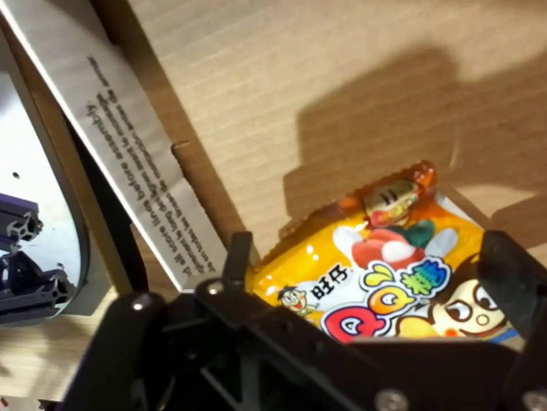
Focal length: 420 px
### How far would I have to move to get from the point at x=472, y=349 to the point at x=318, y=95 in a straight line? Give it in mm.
About 98 mm

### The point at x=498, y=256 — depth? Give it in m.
About 0.143 m

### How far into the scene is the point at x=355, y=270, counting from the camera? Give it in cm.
About 15.3 cm

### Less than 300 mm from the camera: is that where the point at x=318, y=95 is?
Yes

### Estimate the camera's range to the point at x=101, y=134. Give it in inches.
About 5.8 in

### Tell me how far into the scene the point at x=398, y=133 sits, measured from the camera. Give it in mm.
About 151 mm

